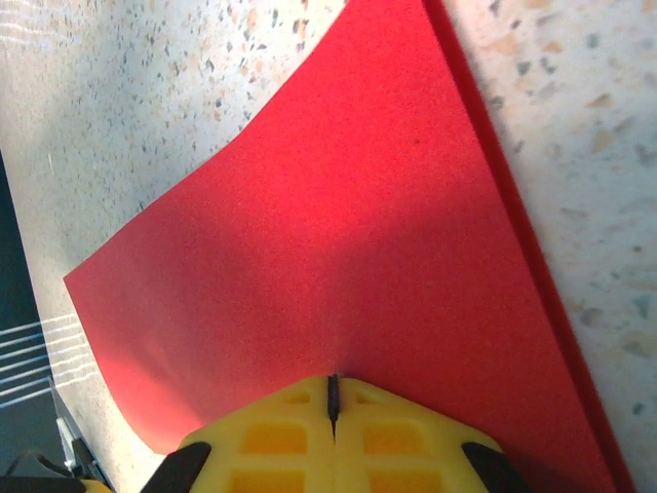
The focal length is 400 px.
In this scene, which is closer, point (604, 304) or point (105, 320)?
point (604, 304)

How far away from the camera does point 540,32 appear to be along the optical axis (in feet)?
0.168

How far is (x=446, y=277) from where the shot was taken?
67 millimetres

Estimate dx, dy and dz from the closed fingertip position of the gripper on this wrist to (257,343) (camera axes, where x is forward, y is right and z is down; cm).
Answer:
(2.4, -2.3, -0.8)

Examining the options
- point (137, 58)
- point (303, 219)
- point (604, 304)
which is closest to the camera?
point (604, 304)

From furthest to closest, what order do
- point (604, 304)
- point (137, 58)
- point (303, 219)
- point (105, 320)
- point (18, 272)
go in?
point (18, 272) → point (105, 320) → point (137, 58) → point (303, 219) → point (604, 304)

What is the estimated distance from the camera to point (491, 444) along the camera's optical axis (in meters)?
0.062

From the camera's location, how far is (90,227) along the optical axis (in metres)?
0.248

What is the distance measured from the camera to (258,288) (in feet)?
0.363

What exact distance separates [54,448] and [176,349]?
2.181ft

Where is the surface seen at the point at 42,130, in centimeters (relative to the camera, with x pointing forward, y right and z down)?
(30.7, -22.2, -9.2)

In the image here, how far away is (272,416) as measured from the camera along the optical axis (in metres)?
0.071

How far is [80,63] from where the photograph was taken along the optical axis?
7.86 inches

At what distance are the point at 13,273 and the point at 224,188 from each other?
25.13 inches

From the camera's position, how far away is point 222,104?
0.361 ft

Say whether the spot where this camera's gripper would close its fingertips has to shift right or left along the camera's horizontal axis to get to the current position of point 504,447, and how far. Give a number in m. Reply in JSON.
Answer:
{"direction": "right", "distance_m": 0.027}

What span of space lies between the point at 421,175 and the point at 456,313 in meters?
0.024

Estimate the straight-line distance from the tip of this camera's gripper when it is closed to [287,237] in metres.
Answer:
0.040

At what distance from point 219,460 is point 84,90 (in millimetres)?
215

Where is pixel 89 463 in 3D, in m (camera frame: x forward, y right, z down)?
(0.444, -0.268, 0.238)

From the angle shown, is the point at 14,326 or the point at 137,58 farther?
the point at 14,326

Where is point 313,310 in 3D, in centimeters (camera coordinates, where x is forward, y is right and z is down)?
(9.5, -0.4, 1.4)

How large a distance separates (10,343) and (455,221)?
2.401 feet

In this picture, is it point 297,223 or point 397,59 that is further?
point 297,223

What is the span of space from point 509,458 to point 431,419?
0.013 m

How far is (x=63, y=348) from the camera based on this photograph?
1.507ft

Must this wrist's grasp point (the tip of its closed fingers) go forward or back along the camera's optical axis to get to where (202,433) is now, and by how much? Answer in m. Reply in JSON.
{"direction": "back", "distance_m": 0.028}
